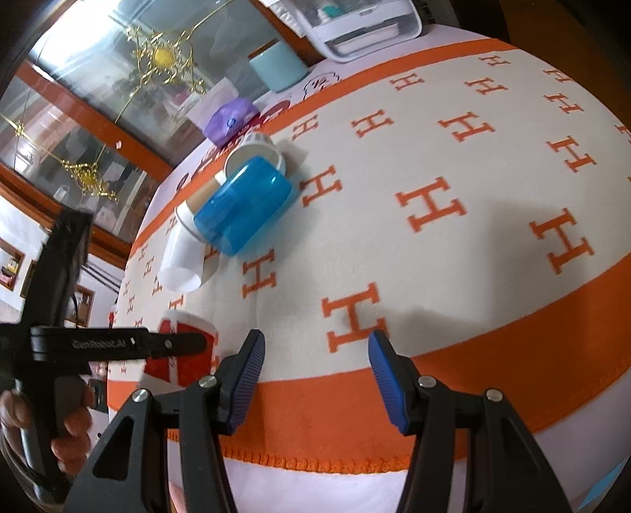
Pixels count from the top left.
Question: Next, the distance between point column 347, row 106 and point column 208, row 78. Report lengths in mm. Roughly is fine.
Answer: Around 542mm.

Question: How far back from the lens is the teal container at column 278, row 65? Report lengths in mm. Roughly is fine.
Answer: Close to 404mm.

Question: What distance is point column 347, row 106 from the camera at? Report lengths in mm. Roughly is fine.
Answer: 288mm, roughly.

Question: Estimate the true distance between point column 516, row 232 and the teal container at column 278, row 65. Report lengths in mm. Roughly is fine.
Answer: 578mm

